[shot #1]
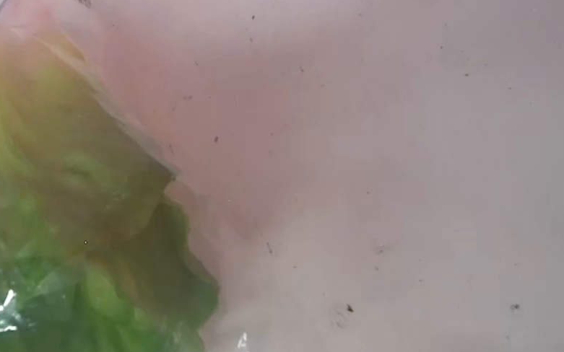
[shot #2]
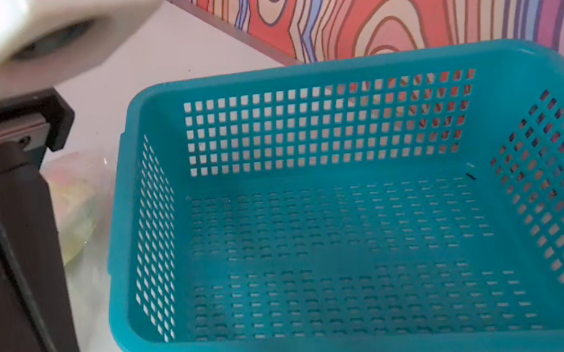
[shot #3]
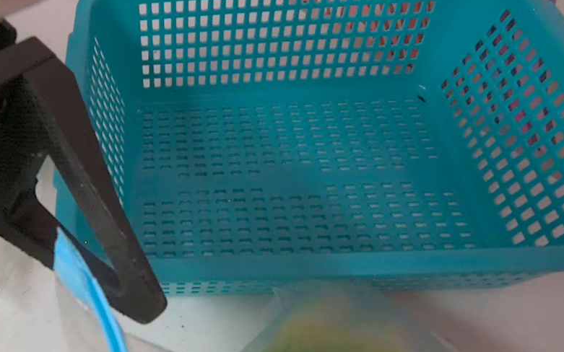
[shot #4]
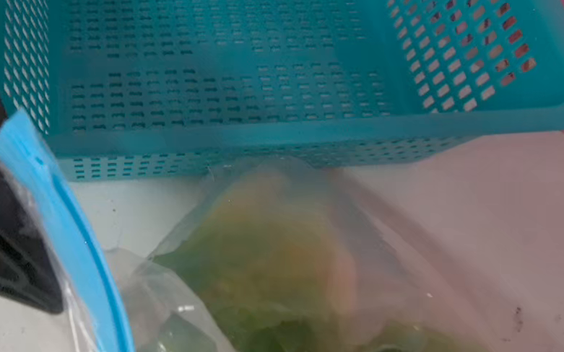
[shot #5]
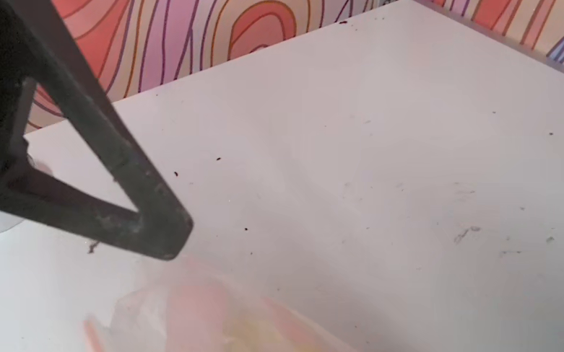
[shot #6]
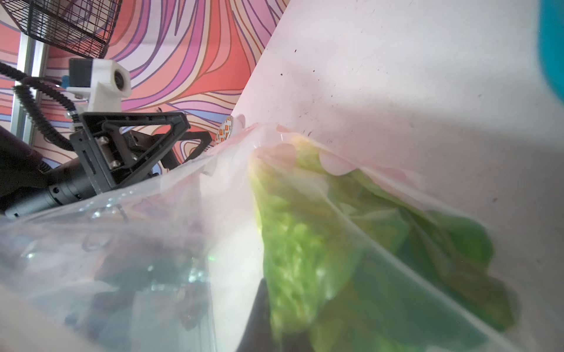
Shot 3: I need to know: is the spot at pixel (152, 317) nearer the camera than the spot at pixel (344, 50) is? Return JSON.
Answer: {"result": true}
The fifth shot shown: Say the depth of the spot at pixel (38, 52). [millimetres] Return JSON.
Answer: {"result_mm": 124}
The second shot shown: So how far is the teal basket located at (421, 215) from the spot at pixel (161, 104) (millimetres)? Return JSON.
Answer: {"result_mm": 258}
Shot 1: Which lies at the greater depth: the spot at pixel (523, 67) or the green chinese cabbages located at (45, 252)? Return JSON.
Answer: {"result": "spot at pixel (523, 67)"}
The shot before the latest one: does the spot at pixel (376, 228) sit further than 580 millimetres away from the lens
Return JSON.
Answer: {"result": false}
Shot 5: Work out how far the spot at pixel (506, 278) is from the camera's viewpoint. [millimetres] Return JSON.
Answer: {"result_mm": 385}
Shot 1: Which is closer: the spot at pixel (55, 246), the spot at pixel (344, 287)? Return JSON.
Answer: {"result": "spot at pixel (55, 246)"}
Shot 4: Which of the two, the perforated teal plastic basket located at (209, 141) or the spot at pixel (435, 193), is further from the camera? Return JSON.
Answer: {"result": "spot at pixel (435, 193)"}
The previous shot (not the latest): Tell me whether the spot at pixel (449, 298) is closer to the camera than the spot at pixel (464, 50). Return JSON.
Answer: {"result": true}
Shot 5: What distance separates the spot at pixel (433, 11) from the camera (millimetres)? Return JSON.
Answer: {"result_mm": 663}
